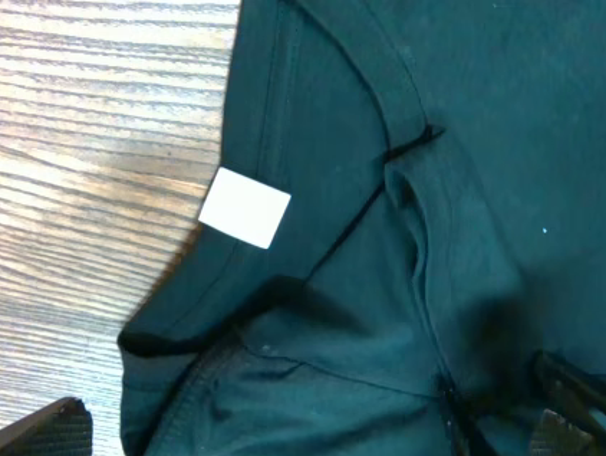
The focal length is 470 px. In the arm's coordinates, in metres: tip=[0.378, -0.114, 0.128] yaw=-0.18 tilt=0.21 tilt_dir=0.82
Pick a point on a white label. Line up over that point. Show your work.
White label: at (244, 206)
Spot straight below the gripper: (281, 251)
Gap right in the picture ≈ -0.016 m
Gap up in the picture ≈ 0.022 m
Picture right, in the arm's axes = (cos(yaw), sin(yaw)) = (cos(-0.18), sin(-0.18)) = (0.984, -0.179)
Picture up, in the arm's axes = (-sin(yaw), cos(yaw)) = (0.179, 0.984)
Move = gap right × picture right + gap up × picture up = -0.016 × (0.984, -0.179) + 0.022 × (0.179, 0.984) = (-0.012, 0.025) m
New position = tip + move = (0.378, -0.114) + (-0.012, 0.025) = (0.366, -0.089) m
Length of the move = √((-0.012)² + 0.025²) = 0.028 m
Lined up before moving (within 0.02 m)? 0.028 ≥ 0.02, so no
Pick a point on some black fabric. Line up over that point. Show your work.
Black fabric: at (511, 146)
Spot straight below the gripper: (281, 251)
Gap right in the picture ≈ 0.110 m
Gap up in the picture ≈ 0.051 m
Picture right, in the arm's axes = (cos(yaw), sin(yaw)) = (cos(-0.18), sin(-0.18)) = (0.984, -0.179)
Picture up, in the arm's axes = (-sin(yaw), cos(yaw)) = (0.179, 0.984)
Move = gap right × picture right + gap up × picture up = 0.110 × (0.984, -0.179) + 0.051 × (0.179, 0.984) = (0.117, 0.030) m
New position = tip + move = (0.378, -0.114) + (0.117, 0.030) = (0.495, -0.084) m
Length of the move = √(0.117² + 0.030²) = 0.121 m
Lined up before moving (within 0.02 m)? 0.121 ≥ 0.02, so no
